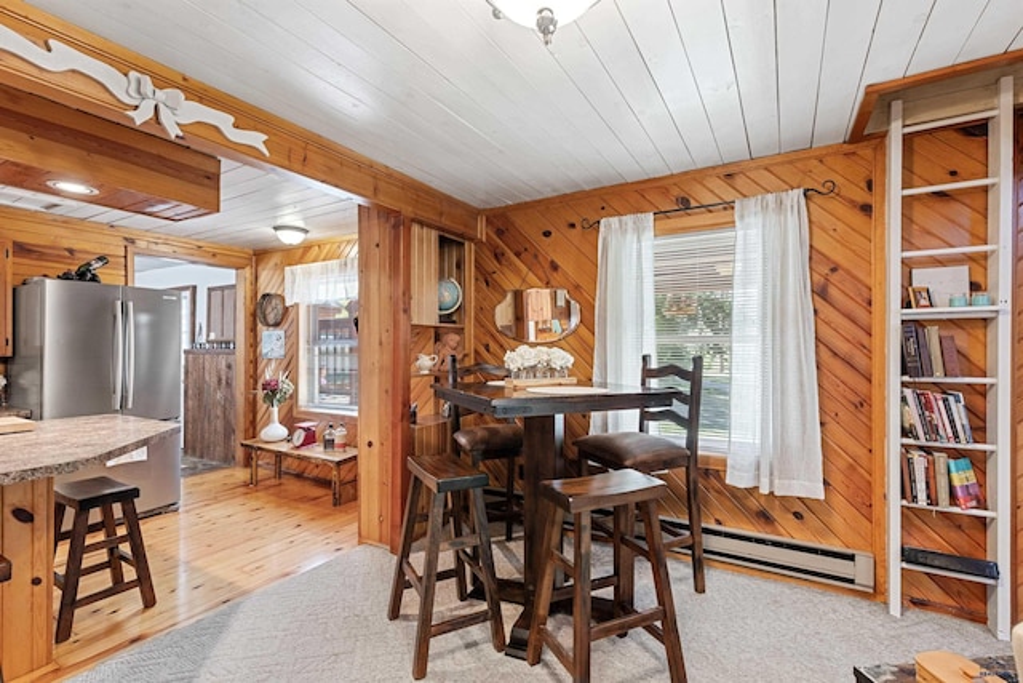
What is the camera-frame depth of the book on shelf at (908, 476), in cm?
218.9
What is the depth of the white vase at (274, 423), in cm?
454.3
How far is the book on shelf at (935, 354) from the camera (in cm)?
217.8
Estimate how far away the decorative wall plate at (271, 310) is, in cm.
492.6
